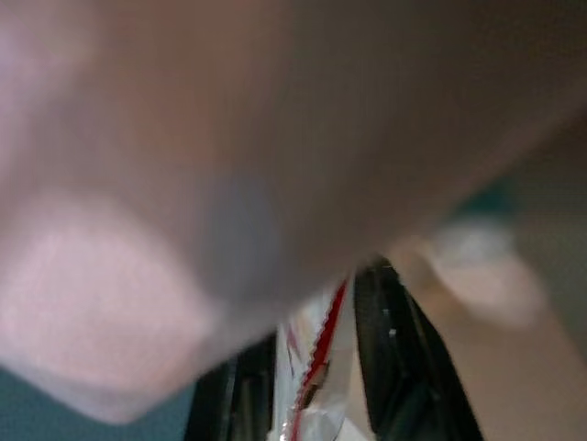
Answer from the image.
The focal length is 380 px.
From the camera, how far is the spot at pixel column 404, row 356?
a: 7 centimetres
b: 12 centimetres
a

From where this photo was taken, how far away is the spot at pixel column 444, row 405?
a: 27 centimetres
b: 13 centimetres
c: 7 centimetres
c

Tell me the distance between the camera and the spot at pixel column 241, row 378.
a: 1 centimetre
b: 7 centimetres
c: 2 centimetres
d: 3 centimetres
b

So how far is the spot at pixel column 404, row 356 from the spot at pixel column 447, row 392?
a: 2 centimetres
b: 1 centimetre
b

